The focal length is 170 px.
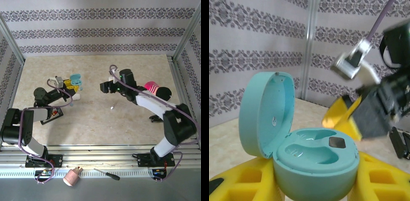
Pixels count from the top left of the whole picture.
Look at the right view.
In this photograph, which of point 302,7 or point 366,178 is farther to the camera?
point 302,7

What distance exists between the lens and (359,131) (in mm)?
207

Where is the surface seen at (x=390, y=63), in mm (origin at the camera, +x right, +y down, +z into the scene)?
(350, -161, 702)

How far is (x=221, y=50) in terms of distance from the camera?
492mm

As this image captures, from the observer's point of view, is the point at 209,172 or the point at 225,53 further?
the point at 225,53

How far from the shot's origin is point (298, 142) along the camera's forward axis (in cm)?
8.4

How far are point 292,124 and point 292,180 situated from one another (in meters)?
0.552

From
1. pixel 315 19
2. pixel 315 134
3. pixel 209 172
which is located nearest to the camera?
pixel 315 134

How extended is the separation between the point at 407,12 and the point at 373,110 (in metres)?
0.641

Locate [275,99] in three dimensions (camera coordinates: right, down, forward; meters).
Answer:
(-0.019, -0.001, 0.094)

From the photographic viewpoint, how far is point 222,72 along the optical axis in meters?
0.513

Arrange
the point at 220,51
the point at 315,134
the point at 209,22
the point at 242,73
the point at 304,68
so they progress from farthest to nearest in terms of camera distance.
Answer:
1. the point at 304,68
2. the point at 242,73
3. the point at 220,51
4. the point at 209,22
5. the point at 315,134

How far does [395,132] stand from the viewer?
1.868 ft

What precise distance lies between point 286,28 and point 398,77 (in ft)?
1.920

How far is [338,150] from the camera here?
7.6 centimetres

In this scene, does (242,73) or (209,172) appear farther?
(242,73)

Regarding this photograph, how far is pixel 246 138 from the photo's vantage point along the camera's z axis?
6.2 cm

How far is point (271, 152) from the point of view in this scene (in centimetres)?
7.6

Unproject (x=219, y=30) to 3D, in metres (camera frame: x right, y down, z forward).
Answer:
(-0.256, -0.198, 0.472)

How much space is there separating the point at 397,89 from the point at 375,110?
67mm

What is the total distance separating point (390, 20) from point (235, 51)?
61.7 cm

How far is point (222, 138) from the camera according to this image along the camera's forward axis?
476mm

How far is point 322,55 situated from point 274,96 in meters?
0.802
